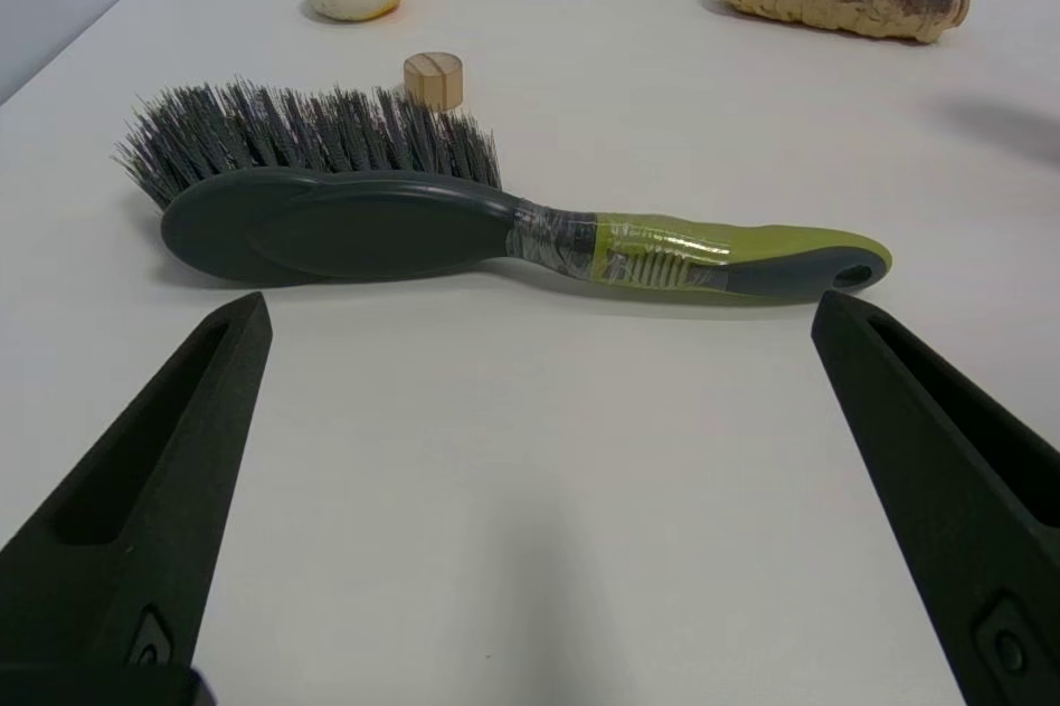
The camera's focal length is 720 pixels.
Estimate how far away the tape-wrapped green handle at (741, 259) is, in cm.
27.5
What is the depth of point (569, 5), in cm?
52.0
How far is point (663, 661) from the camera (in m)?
0.18
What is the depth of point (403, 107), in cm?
30.6
